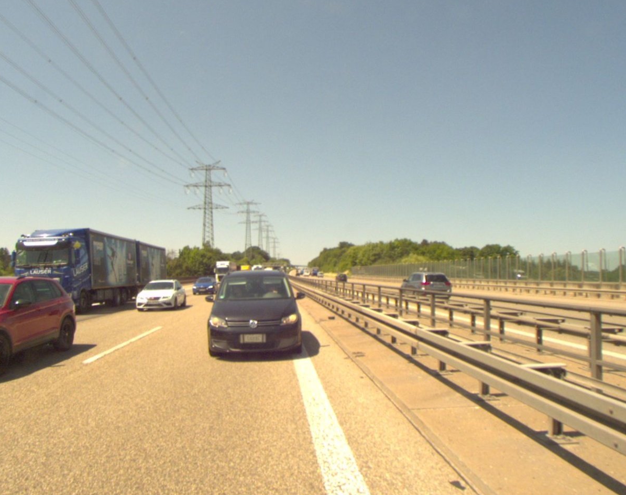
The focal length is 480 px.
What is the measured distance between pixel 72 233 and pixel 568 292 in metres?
37.2

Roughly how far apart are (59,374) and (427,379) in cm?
618

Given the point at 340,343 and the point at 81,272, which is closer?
the point at 340,343

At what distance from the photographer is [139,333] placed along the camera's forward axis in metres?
13.6

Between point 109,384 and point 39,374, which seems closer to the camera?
point 109,384

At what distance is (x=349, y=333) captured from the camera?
1183 centimetres

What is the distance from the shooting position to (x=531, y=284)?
46099 millimetres

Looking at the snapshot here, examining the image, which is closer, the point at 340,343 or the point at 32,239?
the point at 340,343

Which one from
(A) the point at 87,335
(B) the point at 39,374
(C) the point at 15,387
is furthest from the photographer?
(A) the point at 87,335

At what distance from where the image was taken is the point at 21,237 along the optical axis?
760 inches

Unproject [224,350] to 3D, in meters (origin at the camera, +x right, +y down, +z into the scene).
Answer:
(-1.57, 1.77, 7.99)

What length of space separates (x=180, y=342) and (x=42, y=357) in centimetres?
314

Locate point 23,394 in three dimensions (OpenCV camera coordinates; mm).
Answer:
(-4316, 2157, 6539)

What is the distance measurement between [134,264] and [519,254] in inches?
1453

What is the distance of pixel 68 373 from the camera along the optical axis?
7977 millimetres

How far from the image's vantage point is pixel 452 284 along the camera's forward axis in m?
22.9

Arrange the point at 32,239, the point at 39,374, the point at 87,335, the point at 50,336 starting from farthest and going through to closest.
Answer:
1. the point at 32,239
2. the point at 87,335
3. the point at 50,336
4. the point at 39,374

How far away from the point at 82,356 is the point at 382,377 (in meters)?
6.56

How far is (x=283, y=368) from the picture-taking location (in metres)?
8.15

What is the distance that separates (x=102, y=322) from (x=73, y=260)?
469 cm

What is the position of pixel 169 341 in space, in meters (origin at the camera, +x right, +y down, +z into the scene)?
(-3.68, 2.36, 11.60)

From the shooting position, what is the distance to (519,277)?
159 ft

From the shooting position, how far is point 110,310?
22.7 metres
